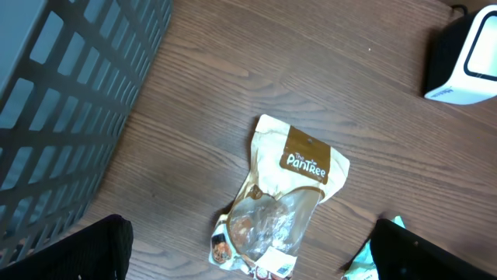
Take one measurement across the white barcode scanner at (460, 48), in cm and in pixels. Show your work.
Physical size ≈ 13.0 cm
Opposite edges: (460, 18), (460, 104)
Apparent size = 104 − 18 = 86 px
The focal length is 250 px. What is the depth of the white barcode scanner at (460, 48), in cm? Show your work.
Depth = focal length × physical size / apparent size = 250 × 13.0 / 86 = 37.8 cm
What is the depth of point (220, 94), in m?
0.37
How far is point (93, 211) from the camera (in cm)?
34.4
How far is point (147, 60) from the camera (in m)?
0.31
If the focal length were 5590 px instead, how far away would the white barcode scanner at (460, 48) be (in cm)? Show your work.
Depth = focal length × physical size / apparent size = 5590 × 13.0 / 86 = 845.0 cm
